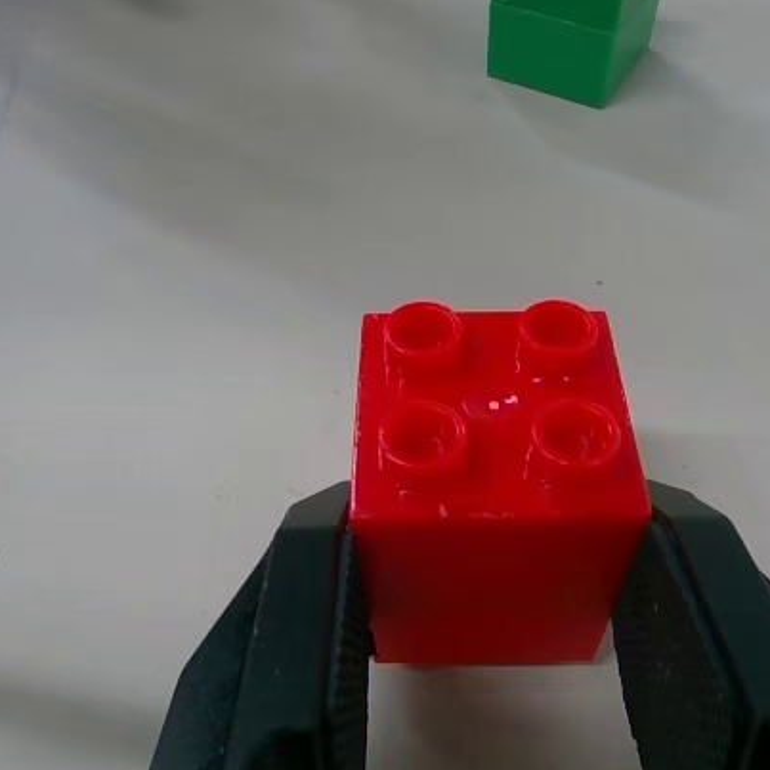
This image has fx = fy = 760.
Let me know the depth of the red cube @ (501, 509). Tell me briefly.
Seen from the camera, the red cube @ (501, 509) lies at a depth of 7.5 cm.
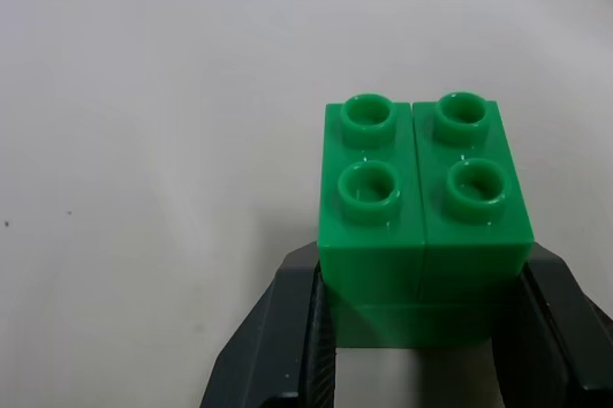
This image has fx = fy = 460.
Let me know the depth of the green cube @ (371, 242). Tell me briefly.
Seen from the camera, the green cube @ (371, 242) lies at a depth of 7.0 cm.
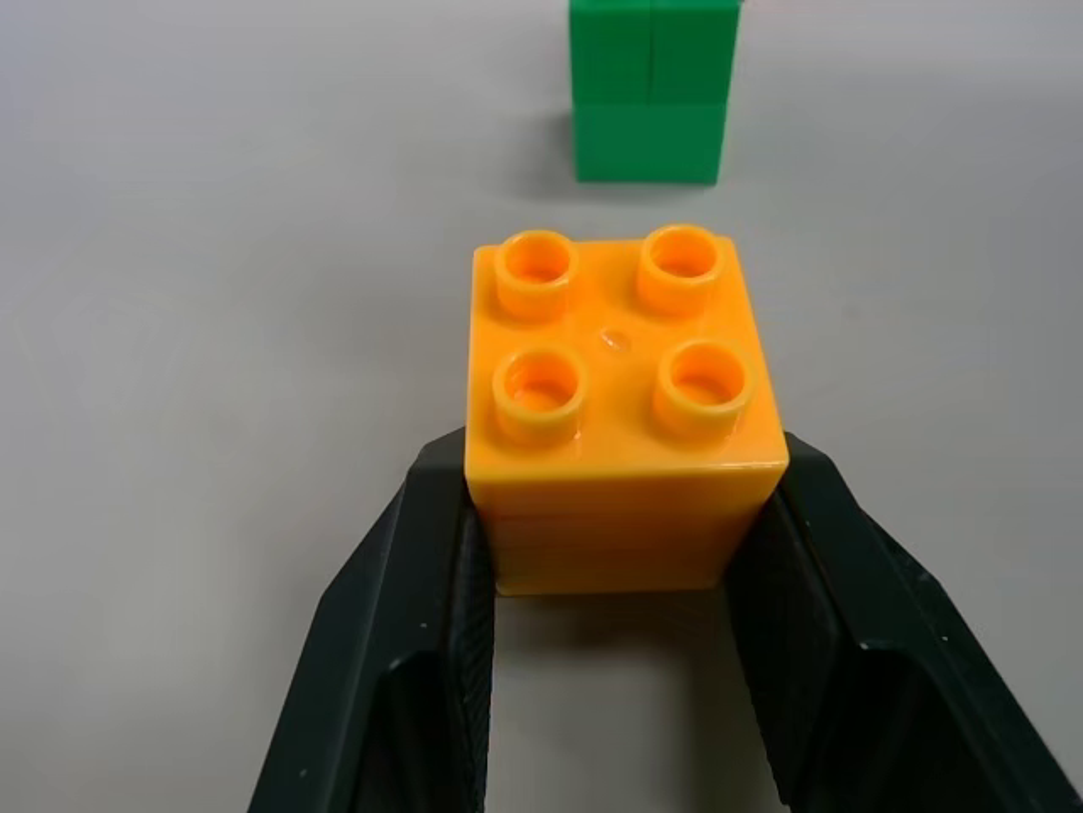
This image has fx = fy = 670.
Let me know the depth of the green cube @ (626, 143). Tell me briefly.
Seen from the camera, the green cube @ (626, 143) lies at a depth of 13.5 cm.
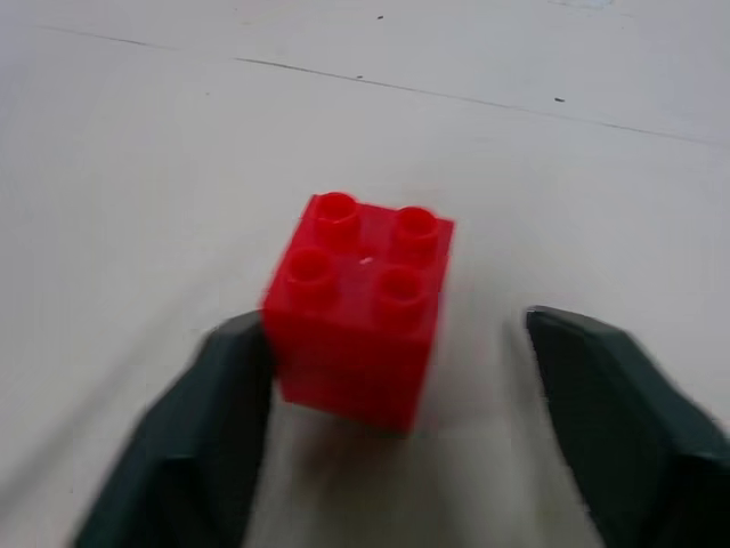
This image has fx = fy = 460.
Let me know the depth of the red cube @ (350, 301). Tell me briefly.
Seen from the camera, the red cube @ (350, 301) lies at a depth of 7.8 cm.
